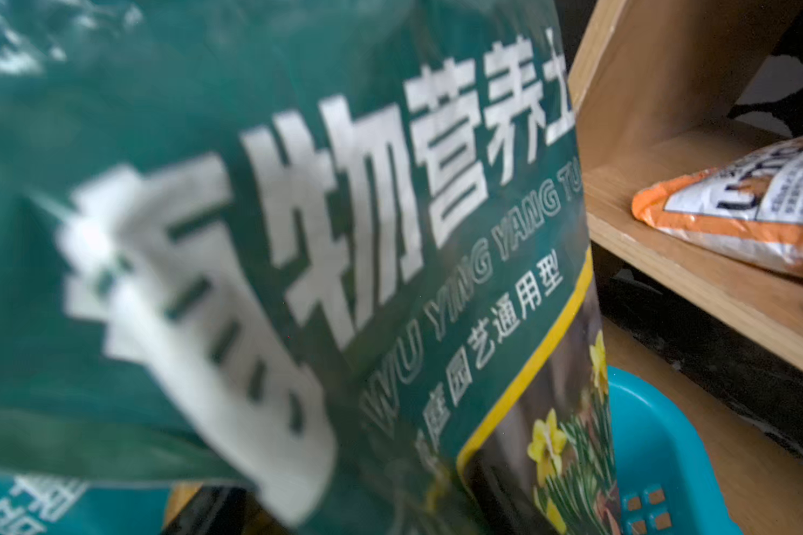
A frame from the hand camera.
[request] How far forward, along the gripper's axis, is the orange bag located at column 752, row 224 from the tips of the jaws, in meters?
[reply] Around 0.080 meters forward.
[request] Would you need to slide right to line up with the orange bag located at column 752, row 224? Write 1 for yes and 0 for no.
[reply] 1
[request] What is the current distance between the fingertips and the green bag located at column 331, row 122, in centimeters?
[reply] roughly 8.2 centimeters
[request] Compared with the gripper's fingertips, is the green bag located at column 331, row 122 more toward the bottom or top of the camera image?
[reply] The green bag located at column 331, row 122 is closer to the top edge than the gripper's fingertips.
